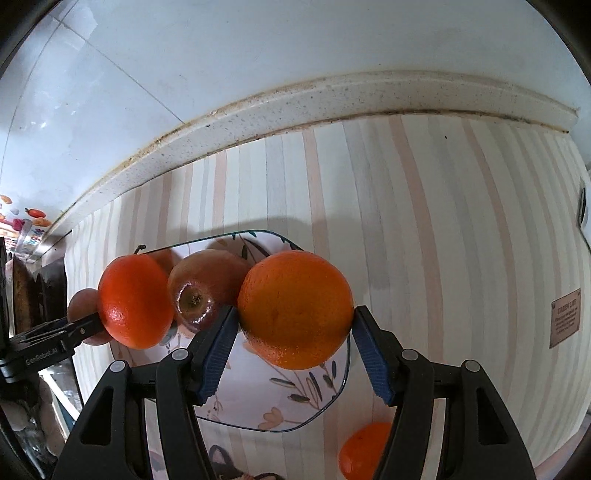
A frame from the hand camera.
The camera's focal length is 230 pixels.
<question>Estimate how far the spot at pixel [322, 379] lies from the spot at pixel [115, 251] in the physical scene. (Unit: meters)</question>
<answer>0.311 m</answer>
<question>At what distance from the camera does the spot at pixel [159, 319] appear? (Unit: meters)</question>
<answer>0.150 m</answer>
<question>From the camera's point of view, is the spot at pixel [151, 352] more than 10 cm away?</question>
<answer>yes</answer>
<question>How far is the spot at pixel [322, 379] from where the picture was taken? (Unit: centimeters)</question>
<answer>14.0 cm</answer>
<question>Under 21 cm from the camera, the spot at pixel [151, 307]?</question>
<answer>yes</answer>
